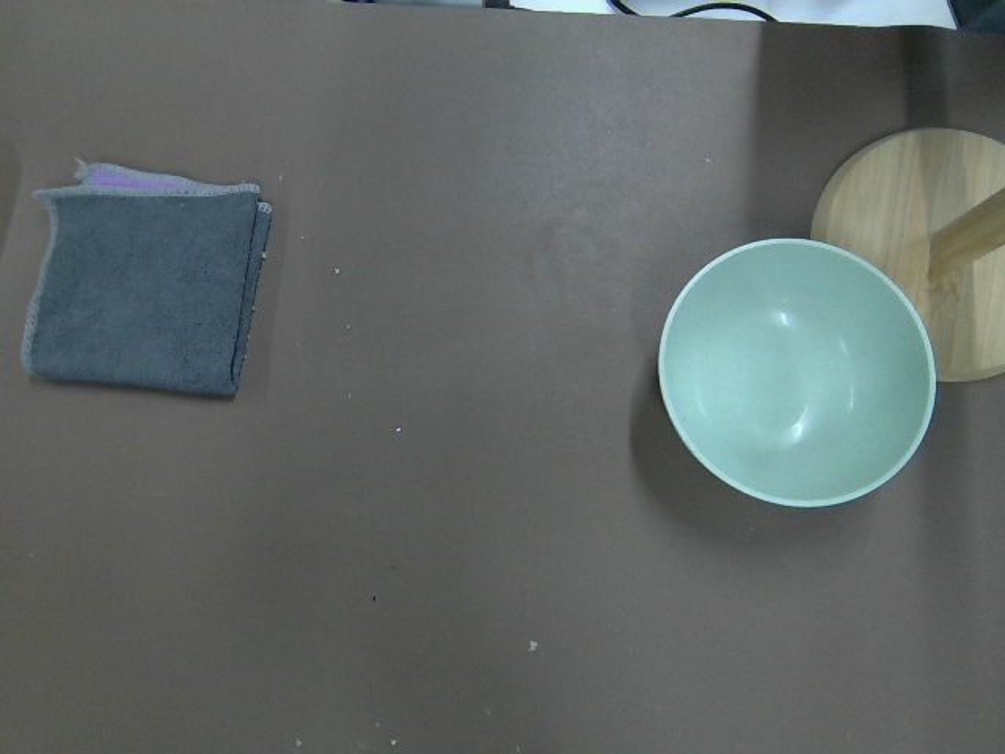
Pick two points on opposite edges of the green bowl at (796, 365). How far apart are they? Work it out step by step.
Physical size ≈ 13.3 cm
Edge pixels: (698, 273), (896, 471)
Apparent size = √((896 - 698)² + (471 - 273)²) = 280 px
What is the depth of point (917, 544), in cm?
39.4
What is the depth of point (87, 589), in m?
0.399
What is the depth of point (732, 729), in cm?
37.9
